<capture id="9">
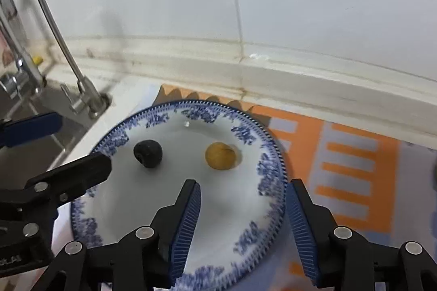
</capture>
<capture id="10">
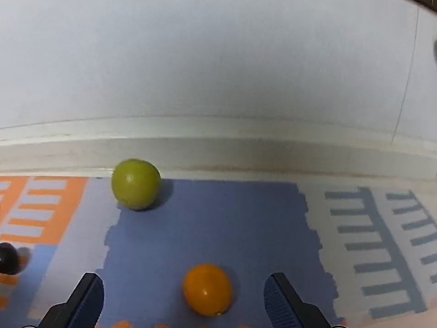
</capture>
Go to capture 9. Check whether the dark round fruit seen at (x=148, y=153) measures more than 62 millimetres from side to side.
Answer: no
